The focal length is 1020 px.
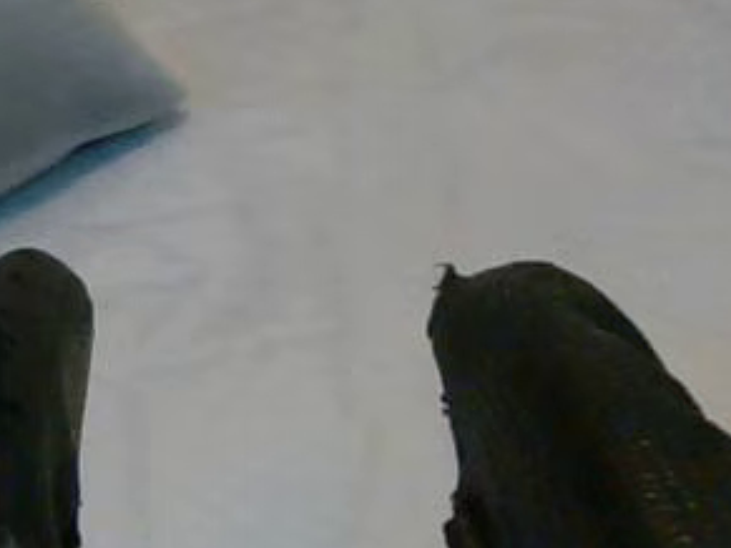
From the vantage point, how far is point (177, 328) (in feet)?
1.346

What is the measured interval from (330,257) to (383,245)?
25 millimetres

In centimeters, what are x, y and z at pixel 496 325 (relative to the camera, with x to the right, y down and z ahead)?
(1.1, 0.4, 9.0)

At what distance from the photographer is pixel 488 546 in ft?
0.284

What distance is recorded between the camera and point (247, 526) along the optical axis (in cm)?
33.5

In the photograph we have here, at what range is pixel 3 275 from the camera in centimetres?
9.1

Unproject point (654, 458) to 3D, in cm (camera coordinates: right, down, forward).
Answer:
(1.8, 1.2, 7.1)

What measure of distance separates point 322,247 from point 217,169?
3.40 inches

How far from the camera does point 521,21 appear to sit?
63.7 centimetres

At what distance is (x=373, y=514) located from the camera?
341 millimetres

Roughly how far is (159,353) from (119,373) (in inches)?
0.73

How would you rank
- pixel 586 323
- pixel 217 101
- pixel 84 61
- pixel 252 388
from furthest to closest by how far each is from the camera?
pixel 217 101 > pixel 84 61 > pixel 252 388 > pixel 586 323

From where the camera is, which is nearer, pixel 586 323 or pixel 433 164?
pixel 586 323

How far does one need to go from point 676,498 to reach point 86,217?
436mm

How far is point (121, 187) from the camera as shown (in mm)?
495

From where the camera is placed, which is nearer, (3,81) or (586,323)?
(586,323)

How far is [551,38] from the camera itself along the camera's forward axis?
24.29 inches

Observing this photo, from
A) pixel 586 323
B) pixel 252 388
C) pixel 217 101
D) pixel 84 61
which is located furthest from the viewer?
pixel 217 101

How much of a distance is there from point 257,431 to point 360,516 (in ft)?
0.166

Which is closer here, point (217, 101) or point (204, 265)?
point (204, 265)

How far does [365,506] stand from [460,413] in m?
0.256

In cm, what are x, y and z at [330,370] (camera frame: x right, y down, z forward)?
(-1.4, 3.7, 39.1)

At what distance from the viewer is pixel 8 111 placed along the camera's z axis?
43.3cm
